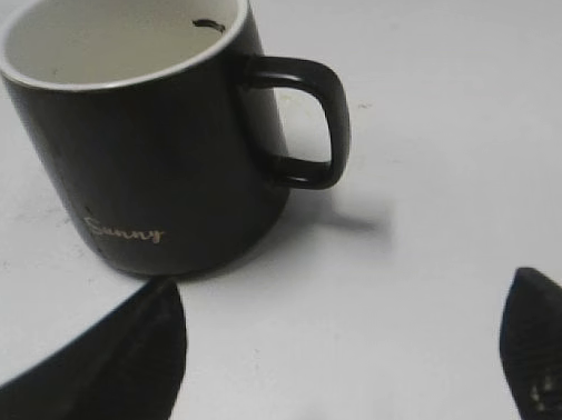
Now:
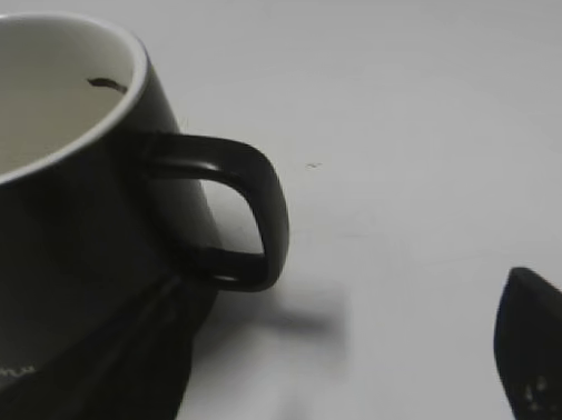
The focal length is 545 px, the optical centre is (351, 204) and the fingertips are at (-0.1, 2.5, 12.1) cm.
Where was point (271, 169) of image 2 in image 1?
[340, 86]
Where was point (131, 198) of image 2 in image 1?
[233, 104]
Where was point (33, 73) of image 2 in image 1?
[150, 15]
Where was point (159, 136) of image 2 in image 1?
[255, 57]
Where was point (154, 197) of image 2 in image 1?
[245, 108]
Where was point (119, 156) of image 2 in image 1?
[228, 71]
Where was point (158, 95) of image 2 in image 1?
[254, 29]
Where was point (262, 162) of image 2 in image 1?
[333, 80]
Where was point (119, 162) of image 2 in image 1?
[227, 76]
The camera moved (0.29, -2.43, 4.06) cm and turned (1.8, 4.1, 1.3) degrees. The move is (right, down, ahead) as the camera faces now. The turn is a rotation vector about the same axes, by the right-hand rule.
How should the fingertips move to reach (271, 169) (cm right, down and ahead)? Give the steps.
Same point in image 1: (340, 86)
Lens distortion: small
With the camera's turn undone = (340, 86) rotated by (-1.8, -4.1, -1.3) degrees = (299, 104)
Parallax in y = 104 − 169 = -65 px
Pixels from centre = 104 − 204 = -100 px
Depth = (focal length × move down − pixels from centre × move ahead) / parallax = (545 × (-2.43) − (-100) × 4.06) / (-65) = (-1324.35 − (-406)) / (-65) = -918.35 / (-65) = 14.1 cm
Right of the camera = (x − centre x) × depth / focal length = (271 − 351) × 14.1 / 545 = -2.1 cm
Down from the camera = (y − centre y) × depth / focal length = (169 − 204) × 14.1 / 545 = -0.9 cm
From the fingertips = (right, down, depth) − fingertips = (-2.1, -0.9, 14.1) − (-0.1, 2.5, 12.1) = (-2.0, -3.4, 2.0) cm
Between the fingers? no
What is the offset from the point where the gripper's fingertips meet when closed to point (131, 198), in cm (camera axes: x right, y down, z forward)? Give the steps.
Same point in image 1: (233, 104)
Lens distortion: small
With the camera's turn undone = (233, 104) rotated by (-1.8, -4.1, -1.3) degrees = (190, 123)
Parallax in y = 123 − 198 = -75 px
Pixels from centre = 123 − 204 = -81 px
Depth = (focal length × move down − pixels from centre × move ahead) / parallax = (545 × (-2.43) − (-81) × 4.06) / (-75) = (-1324.35 − (-328.86)) / (-75) = -995.49 / (-75) = 13.3 cm
Right of the camera = (x − centre x) × depth / focal length = (131 − 351) × 13.3 / 545 = -5.4 cm
Down from the camera = (y − centre y) × depth / focal length = (198 − 204) × 13.3 / 545 = -0.1 cm
From the fingertips = (right, down, depth) − fingertips = (-5.4, -0.1, 13.3) − (-0.1, 2.5, 12.1) = (-5.3, -2.6, 1.2) cm
Between the fingers? no
